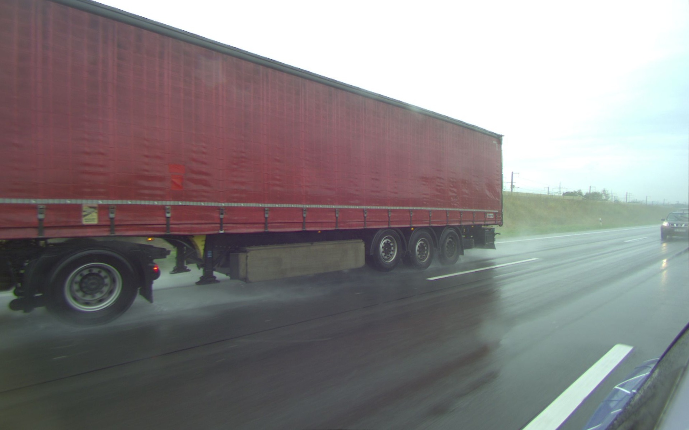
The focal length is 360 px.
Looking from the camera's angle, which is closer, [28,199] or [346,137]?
[28,199]

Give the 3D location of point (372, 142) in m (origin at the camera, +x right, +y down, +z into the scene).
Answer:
(0.71, -1.43, 7.73)

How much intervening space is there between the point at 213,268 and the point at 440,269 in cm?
527

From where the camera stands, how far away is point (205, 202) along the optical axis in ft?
17.6

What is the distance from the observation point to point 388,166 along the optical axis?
807 centimetres

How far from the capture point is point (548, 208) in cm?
4497

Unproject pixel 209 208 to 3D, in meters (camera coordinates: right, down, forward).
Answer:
(-1.98, -0.04, 5.42)

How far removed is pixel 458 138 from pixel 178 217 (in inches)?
303

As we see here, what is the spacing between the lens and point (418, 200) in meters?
8.79

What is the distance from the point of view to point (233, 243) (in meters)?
5.92

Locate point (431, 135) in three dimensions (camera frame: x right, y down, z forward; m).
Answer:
(2.37, -1.89, 9.22)

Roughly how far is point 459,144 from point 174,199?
7758mm

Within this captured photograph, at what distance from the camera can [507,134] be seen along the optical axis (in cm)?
1169

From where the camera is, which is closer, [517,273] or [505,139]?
[517,273]

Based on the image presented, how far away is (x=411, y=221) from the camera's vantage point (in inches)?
339

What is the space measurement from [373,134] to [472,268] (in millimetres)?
4156

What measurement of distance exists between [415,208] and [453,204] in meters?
1.65

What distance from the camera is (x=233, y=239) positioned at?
19.4ft

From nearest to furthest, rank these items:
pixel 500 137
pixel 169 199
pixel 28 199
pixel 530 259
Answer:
pixel 28 199 < pixel 169 199 < pixel 530 259 < pixel 500 137

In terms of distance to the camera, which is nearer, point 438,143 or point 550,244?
point 438,143

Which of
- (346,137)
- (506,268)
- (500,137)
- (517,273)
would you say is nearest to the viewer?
(346,137)

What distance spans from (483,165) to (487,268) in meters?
3.64

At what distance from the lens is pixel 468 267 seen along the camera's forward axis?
889 cm
